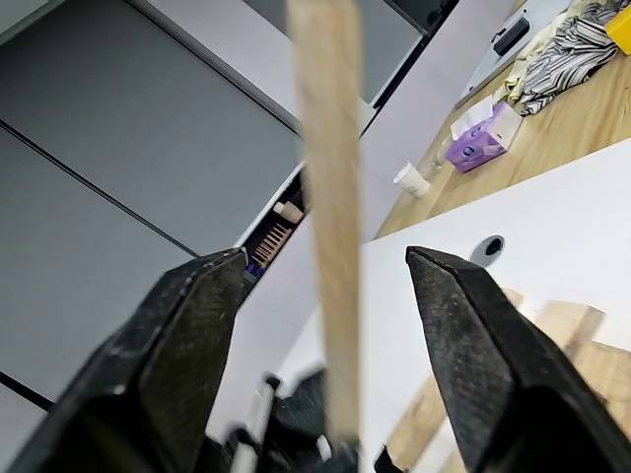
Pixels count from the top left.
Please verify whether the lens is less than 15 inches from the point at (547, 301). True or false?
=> True
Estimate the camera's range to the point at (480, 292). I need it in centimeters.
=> Somewhere near 6.5 centimeters.
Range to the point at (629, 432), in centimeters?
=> Approximately 15.8 centimeters.
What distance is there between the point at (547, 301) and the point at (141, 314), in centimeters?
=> Estimated: 34.0 centimeters.
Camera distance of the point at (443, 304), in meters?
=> Looks like 0.075 meters.
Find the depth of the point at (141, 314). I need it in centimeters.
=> It's about 6.2 centimeters away.
